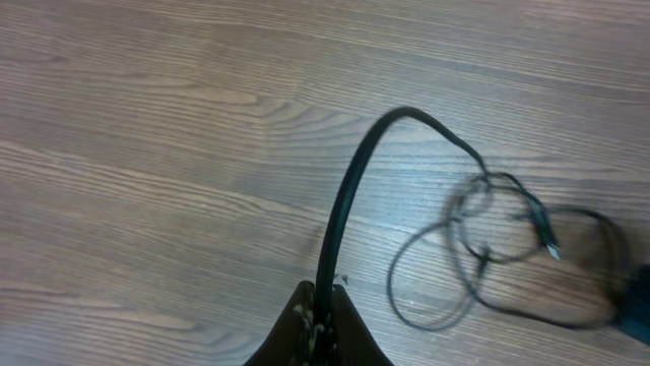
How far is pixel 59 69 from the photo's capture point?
422 millimetres

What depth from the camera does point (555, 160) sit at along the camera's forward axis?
0.392m

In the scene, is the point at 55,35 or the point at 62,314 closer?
the point at 62,314

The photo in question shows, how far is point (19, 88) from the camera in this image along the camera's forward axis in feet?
1.386

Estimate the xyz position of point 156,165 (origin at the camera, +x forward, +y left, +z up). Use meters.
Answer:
(0.407, 0.210, 0.023)

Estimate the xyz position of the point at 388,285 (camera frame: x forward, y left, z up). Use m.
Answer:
(0.387, -0.073, -0.119)

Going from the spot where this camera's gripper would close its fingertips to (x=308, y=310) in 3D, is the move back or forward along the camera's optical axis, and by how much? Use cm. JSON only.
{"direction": "back", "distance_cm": 1.9}

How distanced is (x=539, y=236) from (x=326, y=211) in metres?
0.253

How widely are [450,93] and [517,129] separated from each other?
92 mm

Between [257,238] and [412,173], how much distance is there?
202 millimetres

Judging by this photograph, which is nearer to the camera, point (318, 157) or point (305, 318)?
point (305, 318)

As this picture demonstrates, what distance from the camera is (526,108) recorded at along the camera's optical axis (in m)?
0.398

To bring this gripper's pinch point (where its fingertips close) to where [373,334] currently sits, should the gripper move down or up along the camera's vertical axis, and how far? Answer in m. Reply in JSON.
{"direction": "down", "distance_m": 0.142}

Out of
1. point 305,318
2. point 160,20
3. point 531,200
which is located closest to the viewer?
point 305,318

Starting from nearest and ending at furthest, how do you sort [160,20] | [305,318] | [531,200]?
[305,318], [531,200], [160,20]

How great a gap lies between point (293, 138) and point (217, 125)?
0.313 ft

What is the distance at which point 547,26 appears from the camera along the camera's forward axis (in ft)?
1.328

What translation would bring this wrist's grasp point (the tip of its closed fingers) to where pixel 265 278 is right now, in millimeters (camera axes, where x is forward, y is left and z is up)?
(297, 71, -78)

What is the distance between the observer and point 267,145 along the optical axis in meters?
0.405

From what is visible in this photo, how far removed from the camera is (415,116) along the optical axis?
402 millimetres

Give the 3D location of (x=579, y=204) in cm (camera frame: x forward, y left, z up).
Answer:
(38.6, -30.0, -2.5)

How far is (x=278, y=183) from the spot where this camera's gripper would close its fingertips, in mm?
312

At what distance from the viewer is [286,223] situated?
1.300 ft

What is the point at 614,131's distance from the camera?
39.2 centimetres

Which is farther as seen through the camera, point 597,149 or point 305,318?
point 597,149

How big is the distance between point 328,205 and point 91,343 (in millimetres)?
330

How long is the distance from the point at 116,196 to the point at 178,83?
160mm
